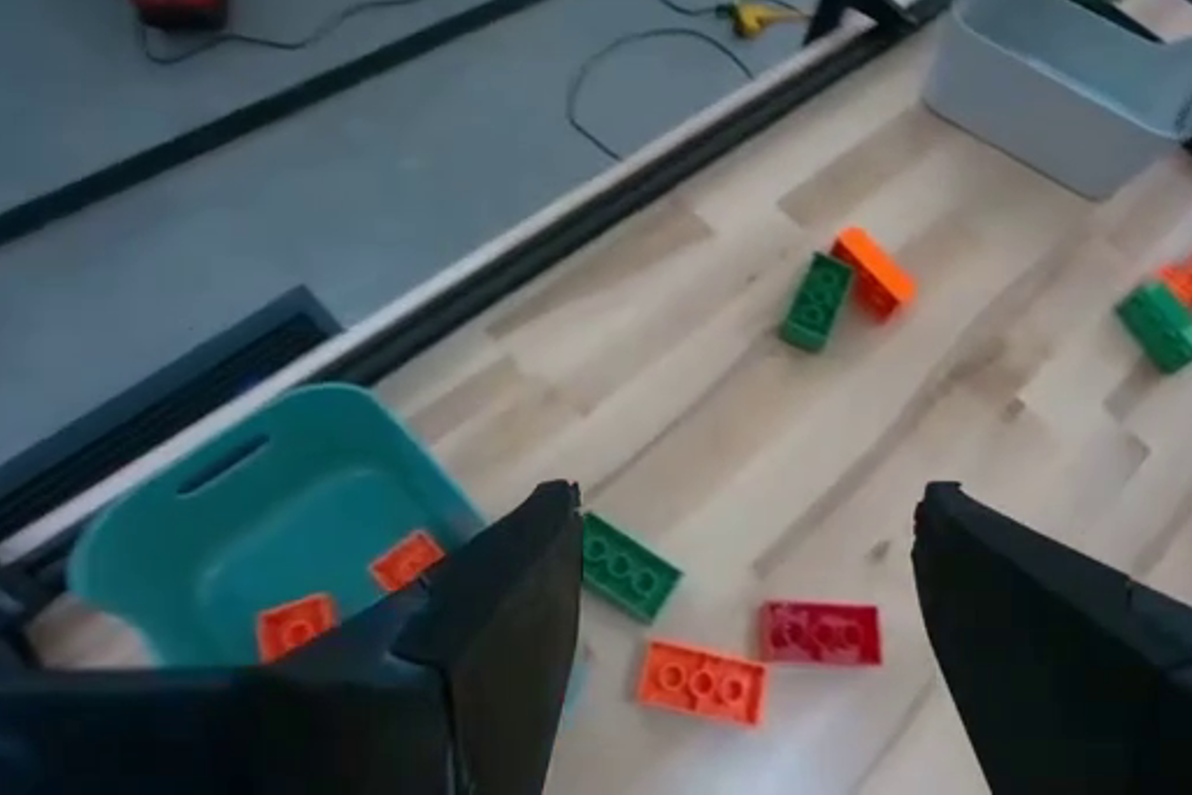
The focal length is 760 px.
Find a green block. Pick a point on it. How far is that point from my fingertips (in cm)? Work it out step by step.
Where the fingertips would meet: at (752, 516), depth: about 11.0 cm
Green block: at (626, 573), depth: about 40.2 cm
Forward = object depth - fingertip depth = 40.2 - 11.0 = 29.2 cm
Right of the fingertips: about -4.0 cm
Down from the fingertips: about 8.2 cm
Total distance = sqrt(forward^2 + right^2 + down^2) = sqrt(29.2^2 + (-4.0)^2 + 8.2^2) = 30.6 cm
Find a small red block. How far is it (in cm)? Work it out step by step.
Pixel: (812, 633)
Edges: (760, 634), (879, 634)
Apparent span = 879 - 760 = 119 px
Physical span: about 6.6 cm
Depth = focal length * physical span / apparent span = 760 * 6.6 / 119 = 42.2 cm
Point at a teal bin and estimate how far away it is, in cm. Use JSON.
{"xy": [254, 528], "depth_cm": 39.9}
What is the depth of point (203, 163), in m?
1.489
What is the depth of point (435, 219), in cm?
150.7
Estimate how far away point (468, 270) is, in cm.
48.4
